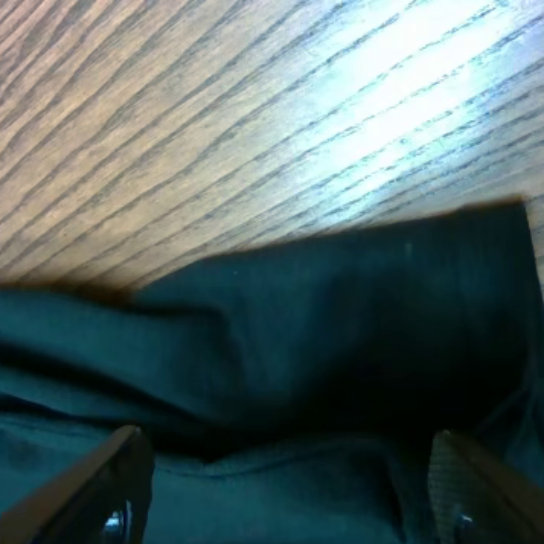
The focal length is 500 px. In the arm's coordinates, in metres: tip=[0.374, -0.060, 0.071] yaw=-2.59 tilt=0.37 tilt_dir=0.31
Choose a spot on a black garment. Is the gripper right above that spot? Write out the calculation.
Black garment: at (291, 360)
Where the gripper would land: (372, 305)
Gap right in the image ~ -0.028 m
Gap up in the image ~ -0.026 m
Image right, in the arm's axes = (cos(yaw), sin(yaw)) = (cos(-2.59), sin(-2.59)) = (-0.852, -0.524)
Image up, in the arm's axes = (-sin(yaw), cos(yaw)) = (0.524, -0.852)
Move = gap right * image right + gap up * image up = -0.028 * (-0.852, -0.524) + (-0.026) * (0.524, -0.852) = (0.010, 0.037) m
New position = tip + move = (0.374, -0.060) + (0.010, 0.037) = (0.384, -0.023) m
Length of the move = sqrt(0.010**2 + 0.037**2) = 0.038 m
Lined up (within 0.02 m)? 0.038 >= 0.02, so no
